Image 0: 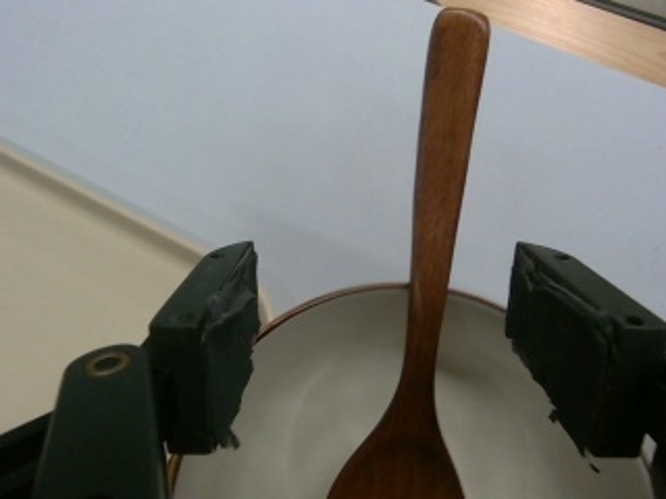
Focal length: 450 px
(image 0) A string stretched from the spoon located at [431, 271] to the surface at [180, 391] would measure 5.7cm.
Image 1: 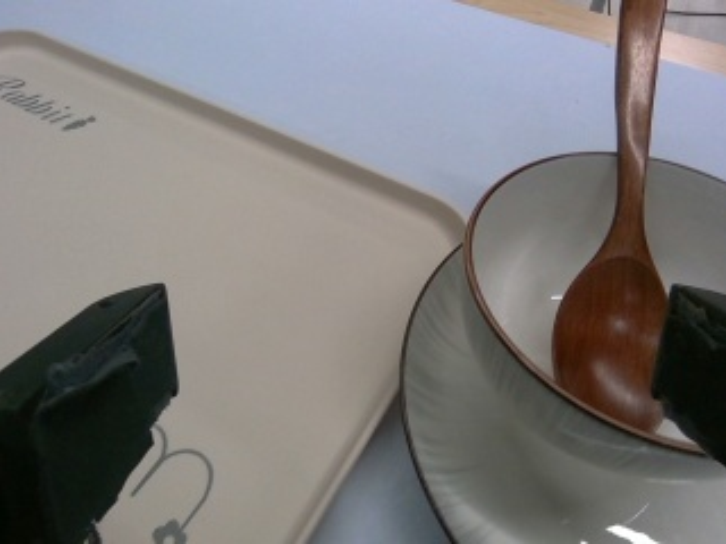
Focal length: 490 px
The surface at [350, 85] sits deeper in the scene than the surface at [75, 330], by 26.8cm.
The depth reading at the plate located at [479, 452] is 17.9cm.
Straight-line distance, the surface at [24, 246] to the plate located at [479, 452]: 23.4cm.
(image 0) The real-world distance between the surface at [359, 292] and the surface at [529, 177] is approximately 17.5cm.
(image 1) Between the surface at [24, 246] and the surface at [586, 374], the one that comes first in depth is the surface at [586, 374].
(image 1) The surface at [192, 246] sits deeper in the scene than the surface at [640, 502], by 7.5cm.
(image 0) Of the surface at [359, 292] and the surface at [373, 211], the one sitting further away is the surface at [373, 211].
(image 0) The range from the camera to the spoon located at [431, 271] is 9.9cm.
